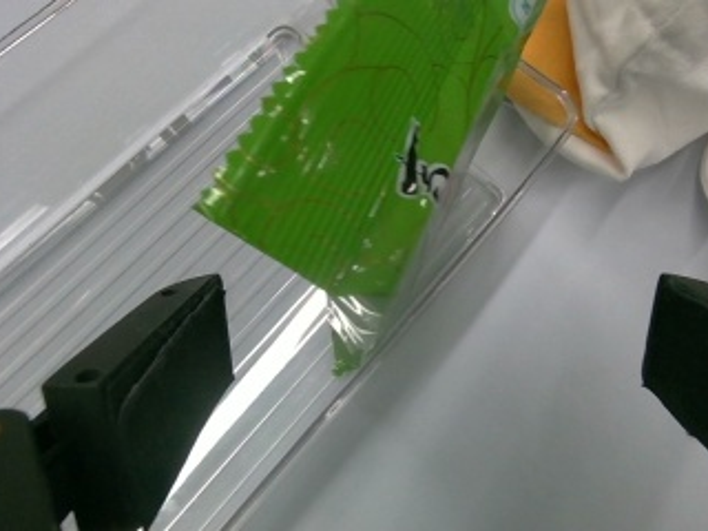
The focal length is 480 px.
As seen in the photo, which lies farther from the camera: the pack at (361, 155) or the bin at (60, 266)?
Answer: The bin, I'd say.
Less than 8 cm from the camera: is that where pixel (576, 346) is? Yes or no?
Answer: No
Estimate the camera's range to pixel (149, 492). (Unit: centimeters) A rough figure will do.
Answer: 7 cm from the camera.
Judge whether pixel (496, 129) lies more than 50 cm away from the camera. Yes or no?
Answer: No
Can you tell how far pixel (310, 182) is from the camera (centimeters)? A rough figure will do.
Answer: It's 7 cm away.
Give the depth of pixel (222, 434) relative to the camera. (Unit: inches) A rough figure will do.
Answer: Roughly 8 in.
